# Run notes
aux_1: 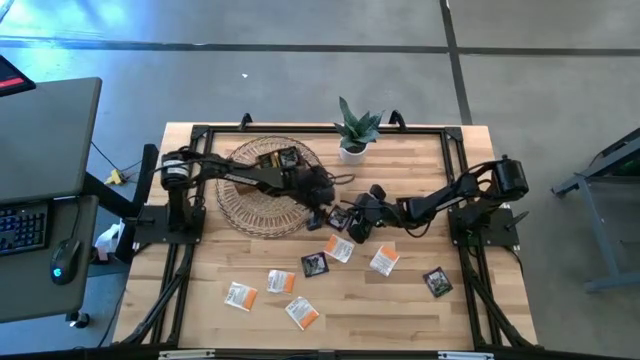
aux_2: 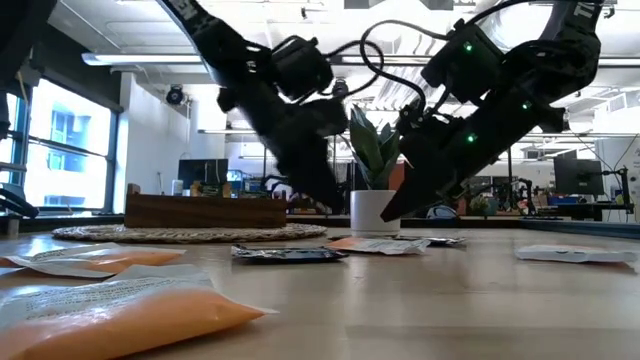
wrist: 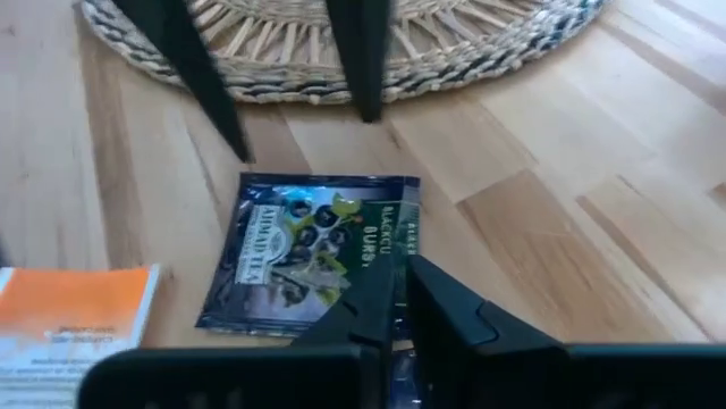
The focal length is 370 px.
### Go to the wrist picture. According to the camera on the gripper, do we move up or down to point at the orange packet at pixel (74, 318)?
down

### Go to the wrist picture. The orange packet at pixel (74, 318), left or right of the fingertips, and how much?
left by 11.3 cm

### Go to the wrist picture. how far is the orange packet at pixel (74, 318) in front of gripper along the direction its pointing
~0.9 cm

